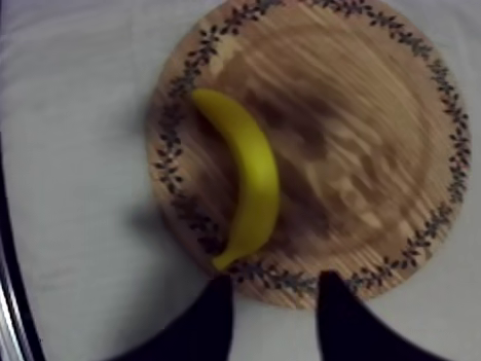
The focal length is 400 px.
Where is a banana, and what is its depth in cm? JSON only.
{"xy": [247, 189], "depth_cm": 30.5}
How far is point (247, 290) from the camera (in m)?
0.324
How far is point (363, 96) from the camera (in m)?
0.357
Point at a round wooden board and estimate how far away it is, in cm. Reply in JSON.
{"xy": [376, 135], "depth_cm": 35.8}
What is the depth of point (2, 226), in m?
0.291
